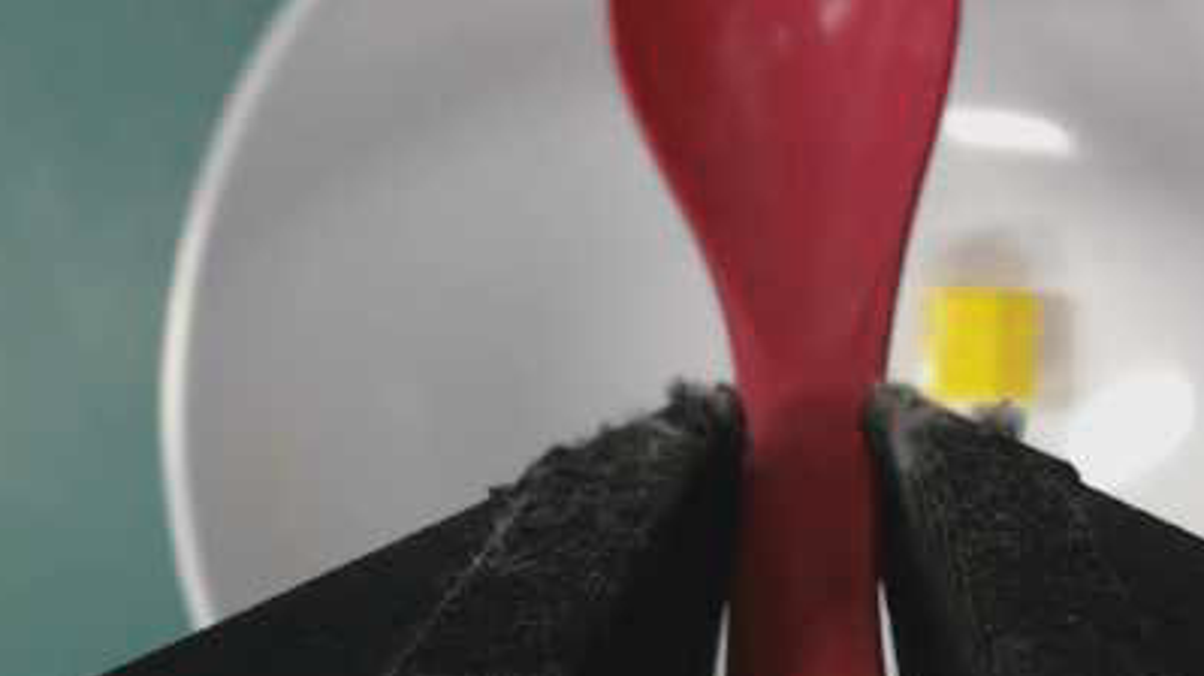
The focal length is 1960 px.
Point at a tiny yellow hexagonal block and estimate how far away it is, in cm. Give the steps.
Pixel: (982, 333)
Endpoints: (983, 288), (983, 399)
Size in the image = 399 - 288 = 111 px
Physical size ≈ 1.4 cm
Depth = focal length × physical size / size in the image = 1960 × 1.4 / 111 = 24.7 cm
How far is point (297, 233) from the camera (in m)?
0.239
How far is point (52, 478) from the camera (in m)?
0.305
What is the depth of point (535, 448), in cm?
26.3
